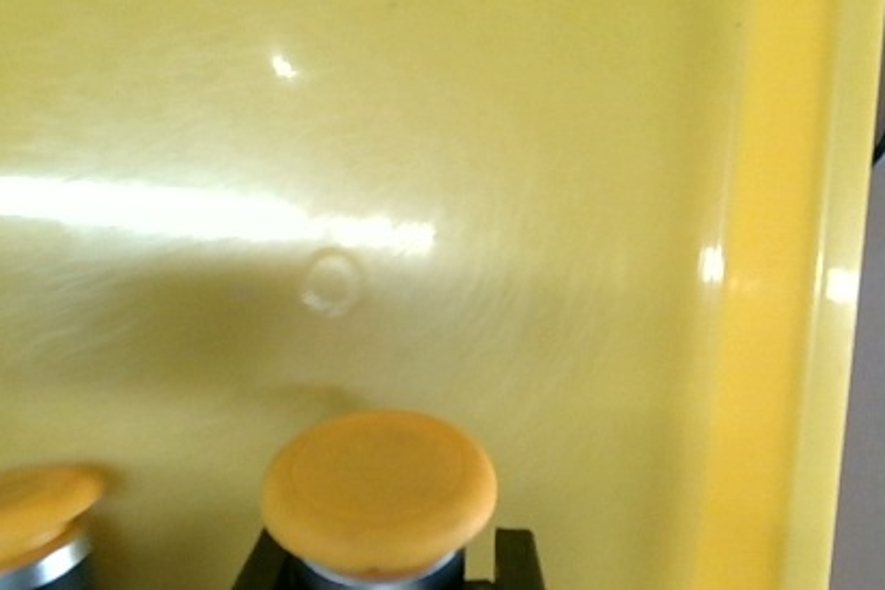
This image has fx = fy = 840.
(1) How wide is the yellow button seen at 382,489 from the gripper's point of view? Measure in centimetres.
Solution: 3.8 centimetres
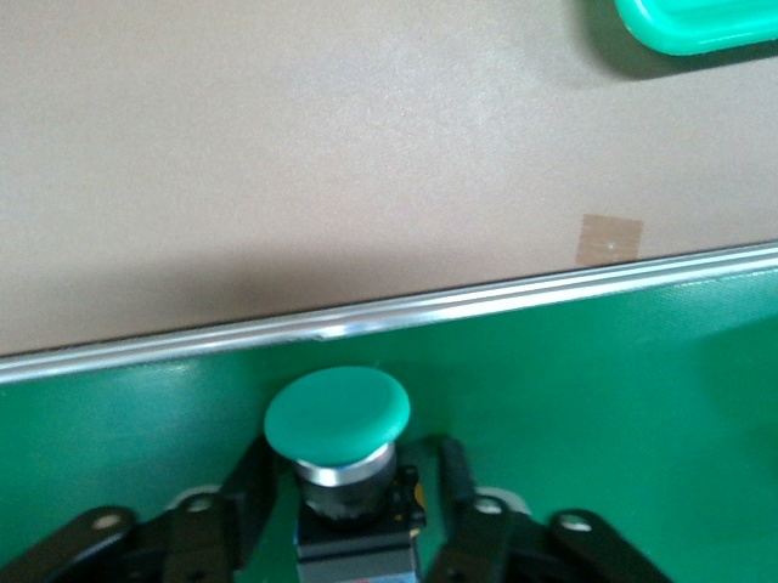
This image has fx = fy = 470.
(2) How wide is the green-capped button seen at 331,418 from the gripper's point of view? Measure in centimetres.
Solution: 4.0 centimetres
